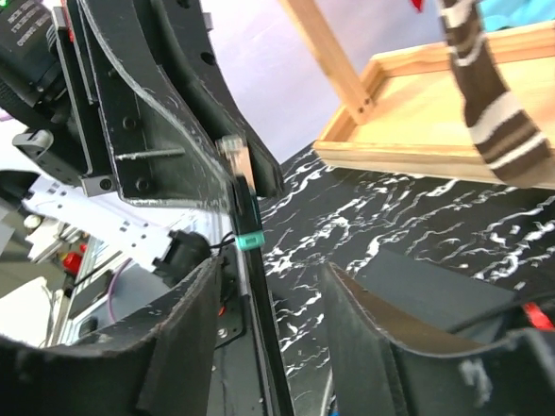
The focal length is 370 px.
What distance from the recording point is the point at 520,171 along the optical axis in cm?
37.3

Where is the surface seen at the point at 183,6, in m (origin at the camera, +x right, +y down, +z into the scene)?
(-0.046, -0.098, 0.181)

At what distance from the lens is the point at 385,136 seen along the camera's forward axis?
2.065ft

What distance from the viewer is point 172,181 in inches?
6.48

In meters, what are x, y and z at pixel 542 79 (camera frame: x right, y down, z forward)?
(0.361, -0.175, 0.510)

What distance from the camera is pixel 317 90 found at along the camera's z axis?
74.6 cm

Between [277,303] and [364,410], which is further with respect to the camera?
[277,303]

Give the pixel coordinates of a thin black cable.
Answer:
(254, 272)

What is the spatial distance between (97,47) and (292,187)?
1.829 ft

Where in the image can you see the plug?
(235,160)

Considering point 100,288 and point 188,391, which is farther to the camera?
point 100,288

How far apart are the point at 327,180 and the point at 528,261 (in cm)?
34.1

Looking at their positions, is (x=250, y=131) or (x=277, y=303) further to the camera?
(x=277, y=303)

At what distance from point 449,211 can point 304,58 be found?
404mm

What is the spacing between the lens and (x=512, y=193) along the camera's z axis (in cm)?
44.2

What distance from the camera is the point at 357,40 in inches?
27.63

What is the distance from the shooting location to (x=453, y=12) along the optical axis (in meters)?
0.284

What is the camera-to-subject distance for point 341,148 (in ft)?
1.979

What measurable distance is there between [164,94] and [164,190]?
0.045 metres
